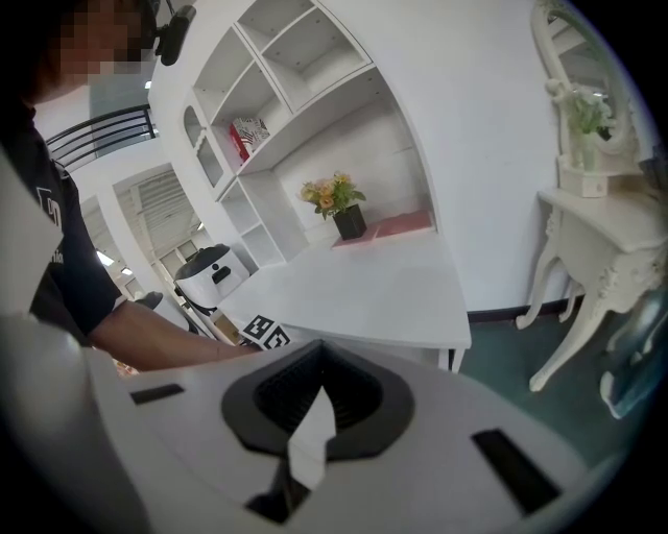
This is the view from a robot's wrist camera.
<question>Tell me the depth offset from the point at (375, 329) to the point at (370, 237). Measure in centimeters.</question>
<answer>approx. 31.8 centimetres</answer>
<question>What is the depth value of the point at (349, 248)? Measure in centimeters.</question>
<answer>approx. 61.9 centimetres</answer>
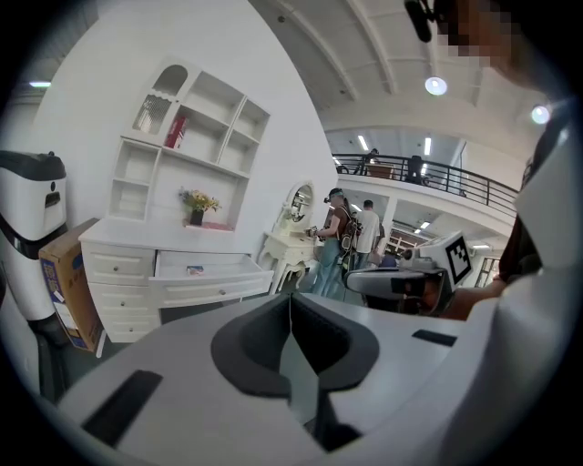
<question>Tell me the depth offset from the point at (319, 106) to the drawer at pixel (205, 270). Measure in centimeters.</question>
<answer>approx. -342.8 centimetres</answer>
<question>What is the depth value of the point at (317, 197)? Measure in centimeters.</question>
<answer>approx. 226.8 centimetres</answer>
